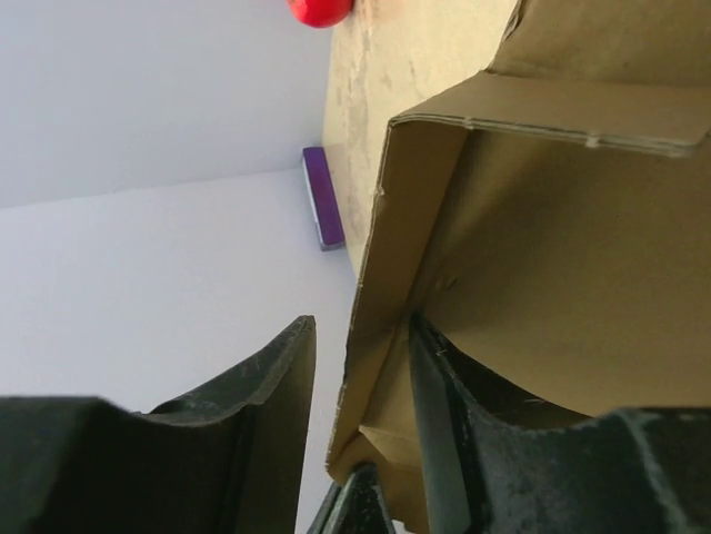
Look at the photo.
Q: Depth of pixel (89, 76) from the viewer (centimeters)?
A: 57.2 cm
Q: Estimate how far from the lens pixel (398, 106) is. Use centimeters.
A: 43.2 cm
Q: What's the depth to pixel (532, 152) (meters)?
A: 0.123 m
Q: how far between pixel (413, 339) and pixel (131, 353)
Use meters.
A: 0.708 m
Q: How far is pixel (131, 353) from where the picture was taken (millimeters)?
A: 708 mm
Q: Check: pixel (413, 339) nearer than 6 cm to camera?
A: no
